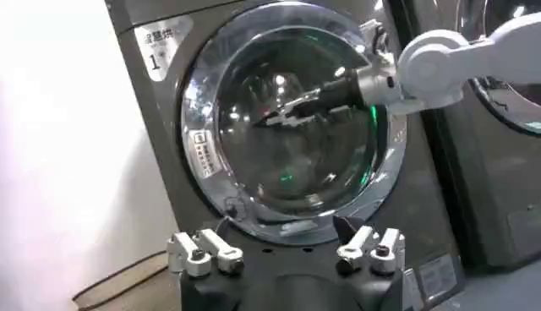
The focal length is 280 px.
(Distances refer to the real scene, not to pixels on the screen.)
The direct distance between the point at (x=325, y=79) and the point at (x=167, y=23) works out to 0.39 metres.
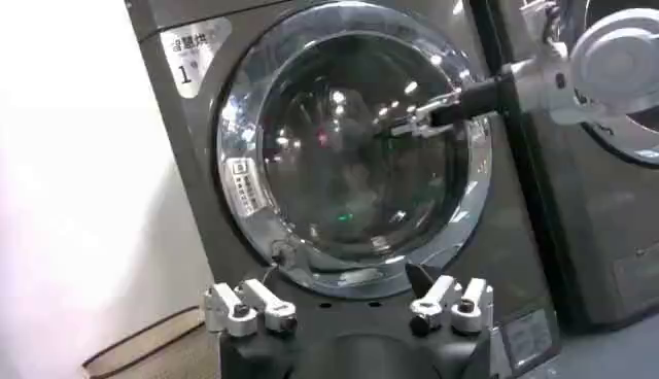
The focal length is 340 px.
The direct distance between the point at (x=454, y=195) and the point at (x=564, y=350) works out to 0.47 metres.
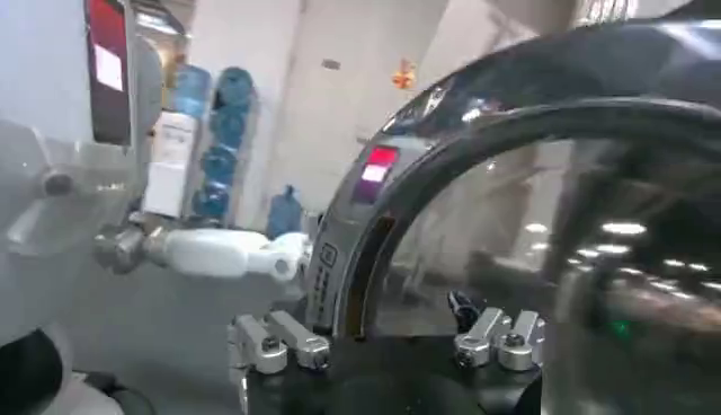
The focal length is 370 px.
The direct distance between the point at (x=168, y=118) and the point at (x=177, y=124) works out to 0.05 metres.
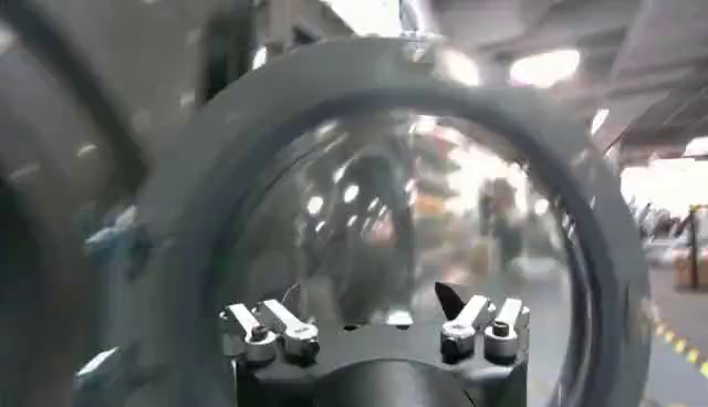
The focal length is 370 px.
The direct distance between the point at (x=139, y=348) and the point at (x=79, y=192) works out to 0.14 metres.
